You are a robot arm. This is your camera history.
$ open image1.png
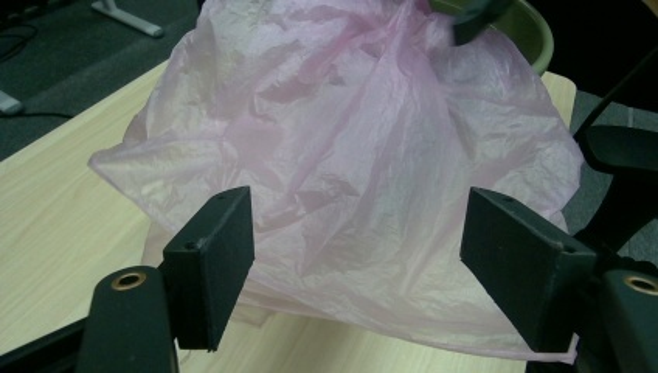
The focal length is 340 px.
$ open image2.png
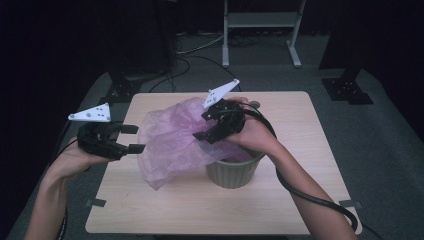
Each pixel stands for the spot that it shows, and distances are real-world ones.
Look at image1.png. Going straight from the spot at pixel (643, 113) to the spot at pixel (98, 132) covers 214.6cm.
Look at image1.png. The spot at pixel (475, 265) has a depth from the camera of 10.3cm.
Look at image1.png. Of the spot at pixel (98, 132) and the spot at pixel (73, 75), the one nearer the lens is the spot at pixel (98, 132).
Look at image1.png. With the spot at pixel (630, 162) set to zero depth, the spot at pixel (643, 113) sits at 111.0cm.
